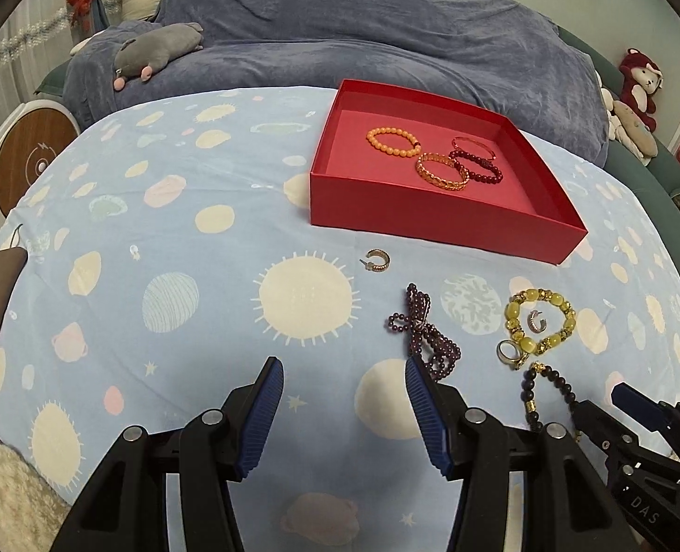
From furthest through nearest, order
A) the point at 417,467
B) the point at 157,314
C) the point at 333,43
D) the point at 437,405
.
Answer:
the point at 333,43 → the point at 157,314 → the point at 417,467 → the point at 437,405

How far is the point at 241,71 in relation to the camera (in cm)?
68.8

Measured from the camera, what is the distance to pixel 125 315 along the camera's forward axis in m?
0.161

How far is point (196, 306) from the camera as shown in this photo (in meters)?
0.172

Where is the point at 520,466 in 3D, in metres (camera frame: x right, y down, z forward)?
(0.054, 0.056, 0.059)

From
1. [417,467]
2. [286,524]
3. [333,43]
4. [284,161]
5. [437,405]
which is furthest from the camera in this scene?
[333,43]

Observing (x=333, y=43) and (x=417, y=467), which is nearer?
(x=417, y=467)

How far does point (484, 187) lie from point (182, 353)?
318mm

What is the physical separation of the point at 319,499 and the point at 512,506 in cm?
11.8

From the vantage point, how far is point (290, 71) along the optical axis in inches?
27.36

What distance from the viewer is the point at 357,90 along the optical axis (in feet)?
1.069

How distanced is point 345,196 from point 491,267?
13.0 centimetres

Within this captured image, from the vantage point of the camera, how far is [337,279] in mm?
193

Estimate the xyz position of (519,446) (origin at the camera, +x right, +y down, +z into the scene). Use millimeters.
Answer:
(54, 51, 62)

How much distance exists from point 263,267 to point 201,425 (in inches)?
5.31

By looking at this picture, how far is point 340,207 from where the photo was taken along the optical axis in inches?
7.90

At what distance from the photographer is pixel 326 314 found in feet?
0.582

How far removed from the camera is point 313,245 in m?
0.208

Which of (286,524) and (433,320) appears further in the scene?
(433,320)

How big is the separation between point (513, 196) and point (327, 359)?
272 mm

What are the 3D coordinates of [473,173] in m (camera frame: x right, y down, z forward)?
(0.147, -0.114, 0.279)

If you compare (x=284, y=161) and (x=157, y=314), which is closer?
(x=157, y=314)

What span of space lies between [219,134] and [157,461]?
13.68 inches
